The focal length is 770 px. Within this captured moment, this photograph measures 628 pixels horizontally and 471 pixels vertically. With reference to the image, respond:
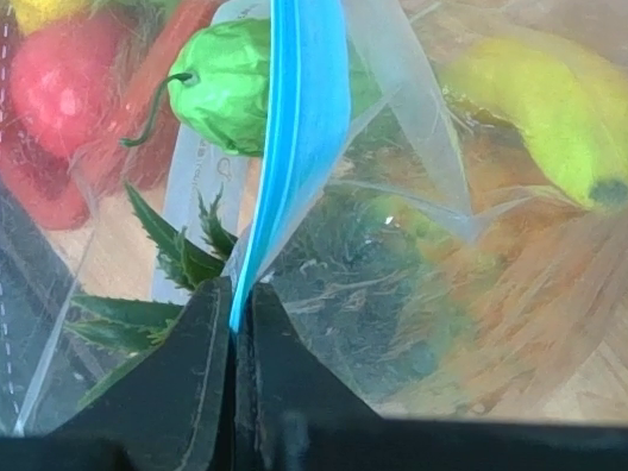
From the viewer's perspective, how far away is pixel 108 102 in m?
0.192

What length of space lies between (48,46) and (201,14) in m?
0.042

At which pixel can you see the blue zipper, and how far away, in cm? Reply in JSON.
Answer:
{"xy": [295, 19], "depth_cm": 11.5}

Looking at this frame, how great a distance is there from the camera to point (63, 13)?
0.621ft

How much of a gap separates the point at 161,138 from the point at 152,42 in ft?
0.080

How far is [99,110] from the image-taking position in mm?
193

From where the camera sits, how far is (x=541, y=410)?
1.112ft

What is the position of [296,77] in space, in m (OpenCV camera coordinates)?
(-0.003, -0.024, 0.115)

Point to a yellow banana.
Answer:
(552, 115)

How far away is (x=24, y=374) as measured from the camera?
19.1 cm

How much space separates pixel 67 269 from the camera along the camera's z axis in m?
0.193

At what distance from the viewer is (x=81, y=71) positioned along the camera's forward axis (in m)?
0.192

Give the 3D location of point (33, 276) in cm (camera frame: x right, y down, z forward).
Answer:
(-7.4, 1.1, 19.4)

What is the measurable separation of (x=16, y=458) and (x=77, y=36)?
17.5cm

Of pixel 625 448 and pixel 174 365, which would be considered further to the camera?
pixel 174 365

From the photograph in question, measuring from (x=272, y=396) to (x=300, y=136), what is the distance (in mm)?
42

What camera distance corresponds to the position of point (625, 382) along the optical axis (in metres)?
0.326

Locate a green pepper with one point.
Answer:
[231, 85]
